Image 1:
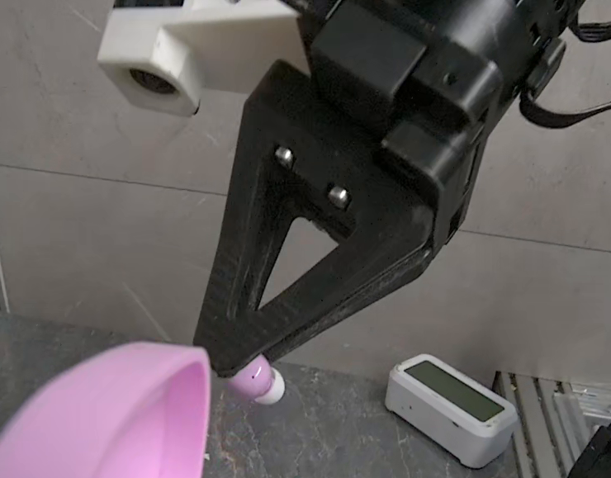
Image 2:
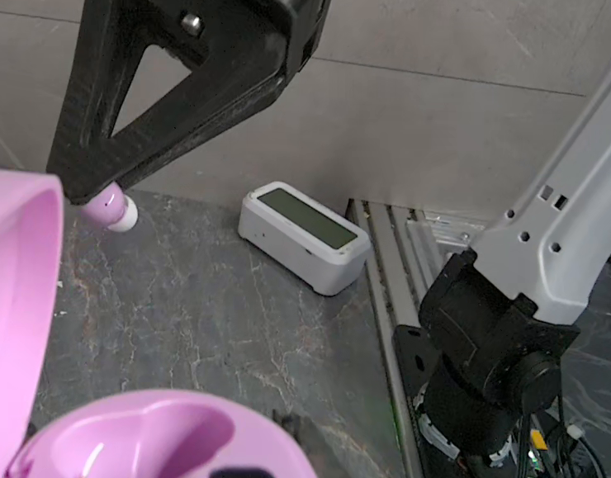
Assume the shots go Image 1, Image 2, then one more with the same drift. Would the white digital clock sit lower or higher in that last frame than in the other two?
higher
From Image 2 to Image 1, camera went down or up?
up
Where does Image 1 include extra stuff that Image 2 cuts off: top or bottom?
top
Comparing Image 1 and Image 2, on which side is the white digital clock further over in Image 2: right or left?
left
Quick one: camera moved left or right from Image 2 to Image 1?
left
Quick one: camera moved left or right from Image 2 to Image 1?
left
